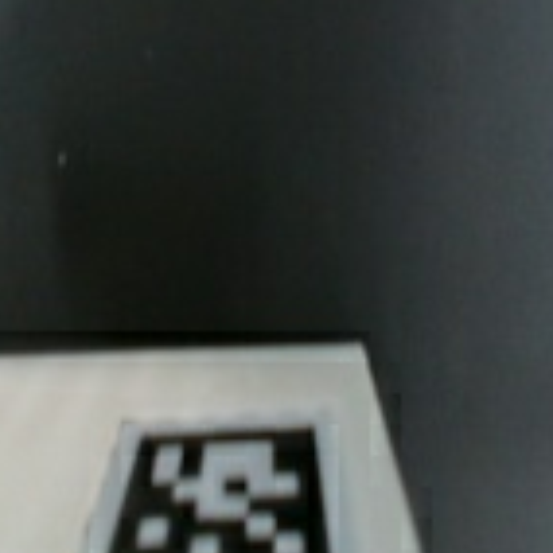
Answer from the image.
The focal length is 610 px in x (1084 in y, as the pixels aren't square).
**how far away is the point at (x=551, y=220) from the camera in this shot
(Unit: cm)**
8.4 centimetres

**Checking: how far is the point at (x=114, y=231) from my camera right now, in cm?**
8.4 centimetres

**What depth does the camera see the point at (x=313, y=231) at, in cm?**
8.4 centimetres

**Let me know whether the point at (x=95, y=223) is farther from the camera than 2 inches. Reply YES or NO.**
YES

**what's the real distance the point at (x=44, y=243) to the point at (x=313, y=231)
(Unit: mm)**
37 millimetres

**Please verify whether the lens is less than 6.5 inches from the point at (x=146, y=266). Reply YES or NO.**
YES

